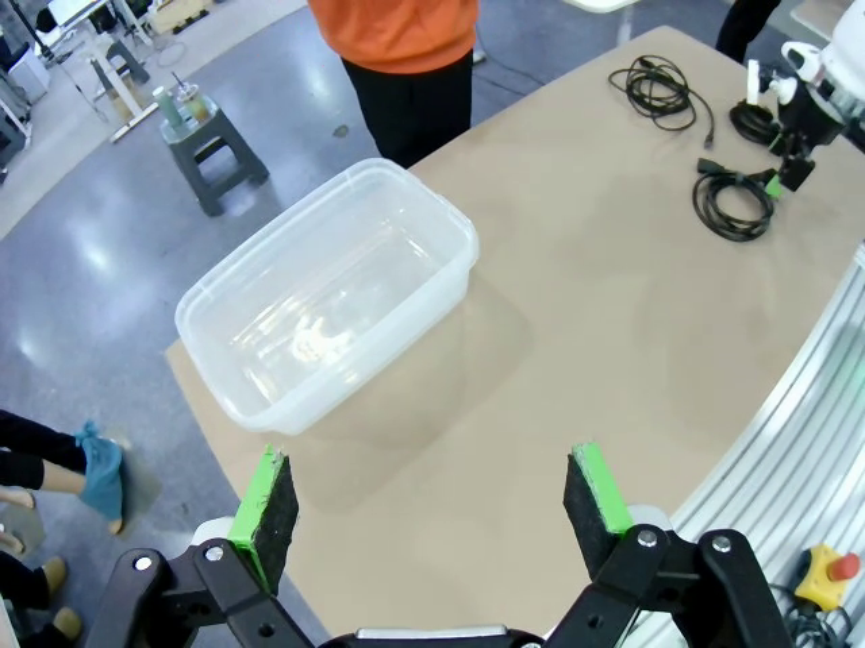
What's the translucent white bin's width?
roughly 222 mm
length the translucent white bin please
Looks like 331 mm.
How far is the grey stool at <193, 142> to the translucent white bin at <341, 282>?
Close to 1485 mm.
Which is closer to the camera if you compare the grey stool at <193, 142> and the translucent white bin?
Looks like the translucent white bin.
